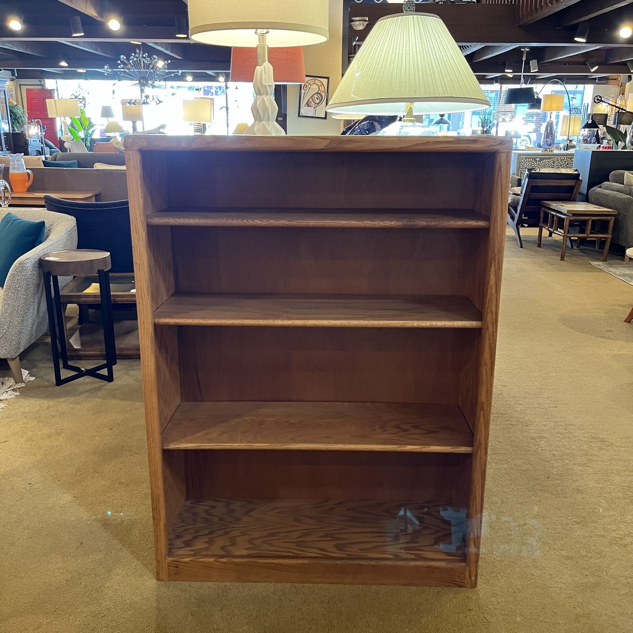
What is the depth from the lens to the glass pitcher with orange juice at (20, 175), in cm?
477.7
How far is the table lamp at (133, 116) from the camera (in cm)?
647.3
